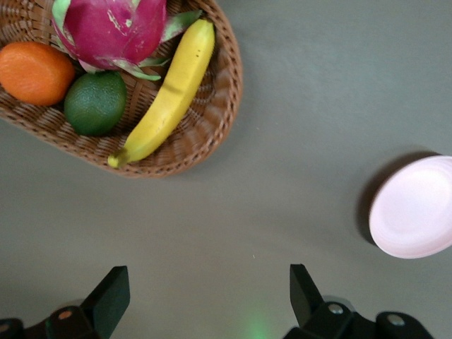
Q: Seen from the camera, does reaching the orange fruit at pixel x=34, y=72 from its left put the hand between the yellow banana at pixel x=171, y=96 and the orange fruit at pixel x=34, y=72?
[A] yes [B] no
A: [B]
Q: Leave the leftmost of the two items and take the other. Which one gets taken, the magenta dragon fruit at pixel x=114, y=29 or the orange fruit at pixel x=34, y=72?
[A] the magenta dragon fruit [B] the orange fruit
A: [A]
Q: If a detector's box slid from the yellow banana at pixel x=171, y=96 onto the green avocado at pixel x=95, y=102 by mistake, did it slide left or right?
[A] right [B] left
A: [B]
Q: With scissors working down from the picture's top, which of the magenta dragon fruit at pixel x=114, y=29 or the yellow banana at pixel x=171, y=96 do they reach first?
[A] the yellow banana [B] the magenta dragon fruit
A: [B]
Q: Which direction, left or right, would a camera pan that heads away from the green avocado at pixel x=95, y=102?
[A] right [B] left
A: [A]
